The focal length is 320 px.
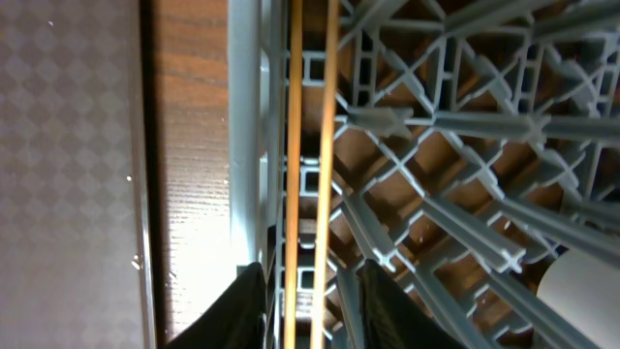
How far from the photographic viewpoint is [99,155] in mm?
199

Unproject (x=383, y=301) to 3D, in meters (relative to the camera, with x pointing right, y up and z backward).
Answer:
(0.018, -0.030, -0.074)

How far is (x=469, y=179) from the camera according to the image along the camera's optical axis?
193mm

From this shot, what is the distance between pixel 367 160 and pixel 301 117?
51mm

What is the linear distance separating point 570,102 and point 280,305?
0.228 metres

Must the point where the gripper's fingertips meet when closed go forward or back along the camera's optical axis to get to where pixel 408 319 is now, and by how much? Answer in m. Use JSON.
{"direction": "back", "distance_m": 0.030}

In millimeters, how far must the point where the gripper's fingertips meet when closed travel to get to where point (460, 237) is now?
101

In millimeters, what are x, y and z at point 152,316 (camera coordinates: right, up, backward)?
(-110, -102, -223)

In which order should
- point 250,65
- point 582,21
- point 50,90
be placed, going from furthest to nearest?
1. point 50,90
2. point 582,21
3. point 250,65

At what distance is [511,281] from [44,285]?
0.315 metres

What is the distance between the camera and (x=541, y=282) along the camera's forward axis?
208 millimetres

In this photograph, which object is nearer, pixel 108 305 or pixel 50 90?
pixel 50 90

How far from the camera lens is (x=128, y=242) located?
0.695 ft

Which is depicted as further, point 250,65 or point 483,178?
point 483,178

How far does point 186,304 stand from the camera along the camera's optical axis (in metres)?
0.225

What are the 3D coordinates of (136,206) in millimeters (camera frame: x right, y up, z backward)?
(-113, -22, -206)

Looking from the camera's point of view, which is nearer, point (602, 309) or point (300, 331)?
point (602, 309)

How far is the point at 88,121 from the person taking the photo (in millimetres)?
195

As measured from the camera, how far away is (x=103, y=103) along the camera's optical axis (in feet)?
0.632

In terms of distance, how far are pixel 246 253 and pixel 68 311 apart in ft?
0.634

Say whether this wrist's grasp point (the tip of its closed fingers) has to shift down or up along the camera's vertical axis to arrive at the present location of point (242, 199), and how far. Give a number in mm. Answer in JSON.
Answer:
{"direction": "up", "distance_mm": 26}

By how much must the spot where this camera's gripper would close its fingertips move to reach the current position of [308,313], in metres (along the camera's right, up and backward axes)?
(0.001, -0.066, -0.131)

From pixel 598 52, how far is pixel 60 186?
0.345m

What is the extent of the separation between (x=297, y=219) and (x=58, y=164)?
0.516 feet

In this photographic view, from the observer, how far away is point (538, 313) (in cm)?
17.5

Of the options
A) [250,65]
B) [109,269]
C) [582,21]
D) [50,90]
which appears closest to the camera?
[250,65]

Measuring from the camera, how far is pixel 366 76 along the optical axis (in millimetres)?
184
